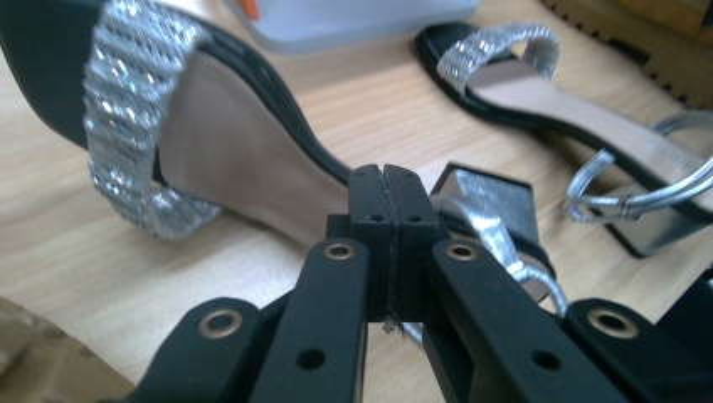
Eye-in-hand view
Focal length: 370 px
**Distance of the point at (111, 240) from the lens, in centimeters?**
Its depth is about 17.6 cm.

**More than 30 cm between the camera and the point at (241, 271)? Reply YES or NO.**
NO.

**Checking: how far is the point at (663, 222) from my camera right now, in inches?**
Roughly 8.8 in.

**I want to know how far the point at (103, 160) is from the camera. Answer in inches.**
5.4 in or so.

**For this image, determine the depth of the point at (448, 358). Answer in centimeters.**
That's 7.4 cm.

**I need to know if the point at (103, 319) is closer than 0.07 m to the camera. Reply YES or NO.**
NO.

